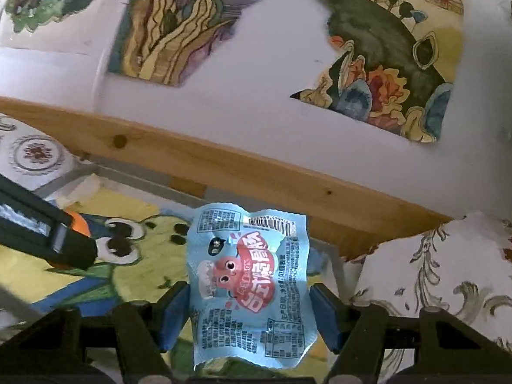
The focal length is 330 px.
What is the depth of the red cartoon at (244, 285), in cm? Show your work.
Real size ≈ 2.8 cm
Edges: (226, 257), (260, 310)
Size in the image = √((260 - 226)² + (310 - 257)²) = 63 px
Depth = focal length × real size / size in the image = 330 × 2.8 / 63 = 14.7 cm
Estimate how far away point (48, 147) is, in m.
0.36
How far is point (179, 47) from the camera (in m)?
0.44
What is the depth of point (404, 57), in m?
0.41
